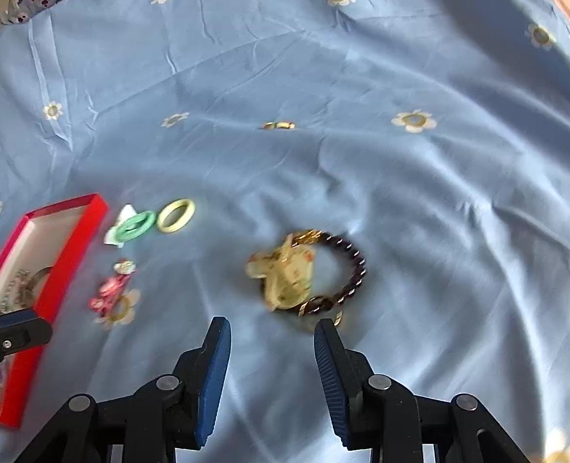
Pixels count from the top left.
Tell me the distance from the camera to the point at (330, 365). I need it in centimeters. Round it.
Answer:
9 cm
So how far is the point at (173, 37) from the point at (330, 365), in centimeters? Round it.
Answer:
57 cm
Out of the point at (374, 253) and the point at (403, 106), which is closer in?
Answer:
The point at (374, 253)
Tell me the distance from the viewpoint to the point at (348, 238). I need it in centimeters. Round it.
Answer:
20 cm
